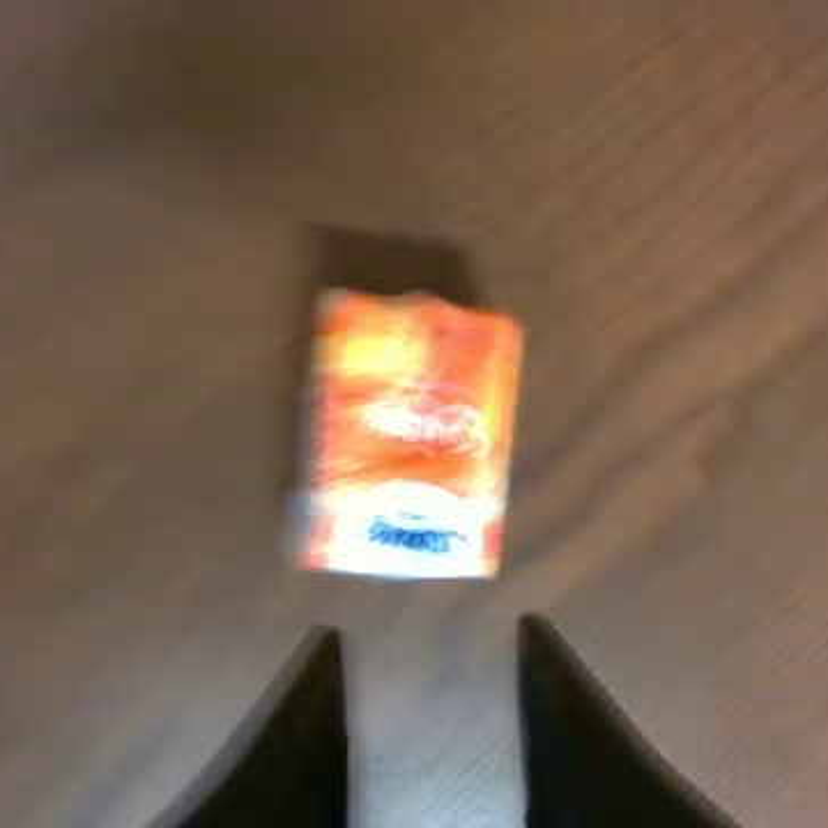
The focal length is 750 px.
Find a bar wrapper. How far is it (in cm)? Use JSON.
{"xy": [403, 497], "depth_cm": 20.0}
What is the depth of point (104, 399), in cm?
21.4
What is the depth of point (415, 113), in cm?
22.8
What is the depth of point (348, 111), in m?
0.224
